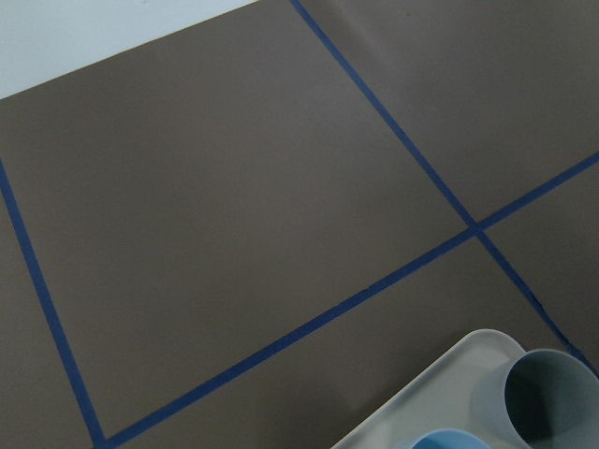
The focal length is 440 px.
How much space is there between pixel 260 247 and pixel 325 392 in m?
0.140

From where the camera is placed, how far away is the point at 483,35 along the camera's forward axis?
0.517 meters

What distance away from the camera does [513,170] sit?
446 millimetres

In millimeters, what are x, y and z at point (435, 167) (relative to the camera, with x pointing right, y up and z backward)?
(139, 61, -446)

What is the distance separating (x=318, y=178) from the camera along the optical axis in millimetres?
439

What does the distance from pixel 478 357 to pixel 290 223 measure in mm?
204

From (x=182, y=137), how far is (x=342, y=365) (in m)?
0.277

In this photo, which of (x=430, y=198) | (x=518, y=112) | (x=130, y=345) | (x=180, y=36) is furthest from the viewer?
(x=180, y=36)

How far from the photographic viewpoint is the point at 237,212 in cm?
42.3

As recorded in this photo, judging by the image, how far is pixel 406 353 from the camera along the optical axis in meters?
0.374

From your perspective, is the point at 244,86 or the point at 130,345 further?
the point at 244,86

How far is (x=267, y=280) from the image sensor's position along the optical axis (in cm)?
39.7

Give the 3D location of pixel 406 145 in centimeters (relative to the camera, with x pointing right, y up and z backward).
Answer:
(11.2, 8.5, -45.6)

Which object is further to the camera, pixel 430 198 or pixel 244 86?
pixel 244 86

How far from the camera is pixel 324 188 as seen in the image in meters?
0.434

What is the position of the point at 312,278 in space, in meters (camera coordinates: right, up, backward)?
(0.011, -0.047, -0.399)

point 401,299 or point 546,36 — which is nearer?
point 401,299

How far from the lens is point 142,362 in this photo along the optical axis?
36.8 centimetres

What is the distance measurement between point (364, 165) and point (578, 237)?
21.7 cm

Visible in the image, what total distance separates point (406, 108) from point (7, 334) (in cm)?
44.3

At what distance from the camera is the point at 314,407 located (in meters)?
0.356

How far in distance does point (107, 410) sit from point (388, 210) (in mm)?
304

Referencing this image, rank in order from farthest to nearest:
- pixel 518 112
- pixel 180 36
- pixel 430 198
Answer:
pixel 180 36, pixel 518 112, pixel 430 198
